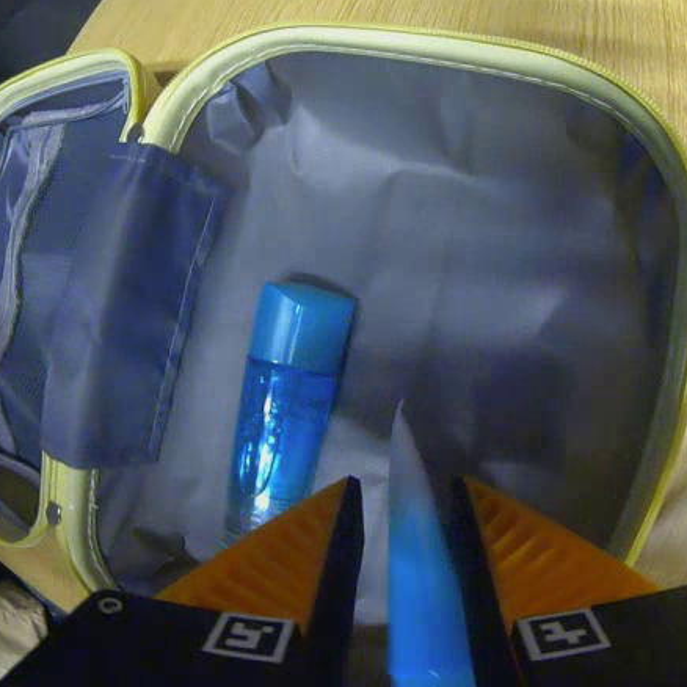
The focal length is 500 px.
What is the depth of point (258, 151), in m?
0.23
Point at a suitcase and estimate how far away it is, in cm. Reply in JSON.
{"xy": [485, 47], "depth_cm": 15.3}
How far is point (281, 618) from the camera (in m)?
0.07
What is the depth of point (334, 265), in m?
0.21
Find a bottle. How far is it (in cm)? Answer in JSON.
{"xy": [281, 402], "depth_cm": 18.1}
